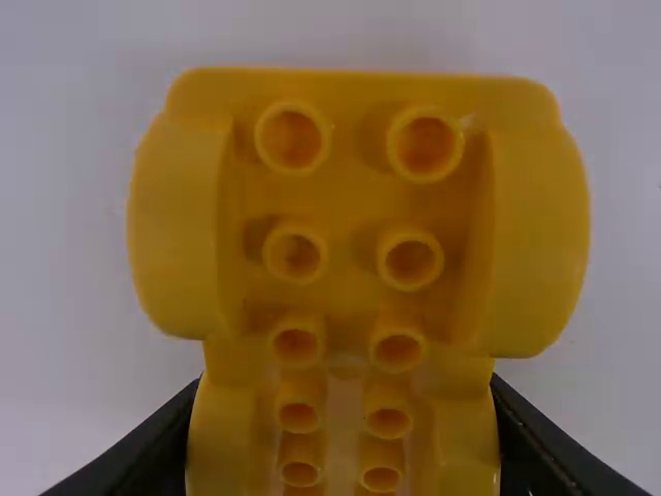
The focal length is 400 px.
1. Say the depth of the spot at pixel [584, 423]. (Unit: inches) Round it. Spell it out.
Four inches.
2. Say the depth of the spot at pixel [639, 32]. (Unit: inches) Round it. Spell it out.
Three inches.
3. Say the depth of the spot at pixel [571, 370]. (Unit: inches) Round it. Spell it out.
Four inches.
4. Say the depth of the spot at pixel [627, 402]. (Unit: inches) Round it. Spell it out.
Four inches.
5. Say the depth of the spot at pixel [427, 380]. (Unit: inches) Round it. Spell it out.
Three inches.
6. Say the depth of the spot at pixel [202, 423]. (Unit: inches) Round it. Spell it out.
Three inches.
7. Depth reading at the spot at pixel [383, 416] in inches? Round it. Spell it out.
Three inches.
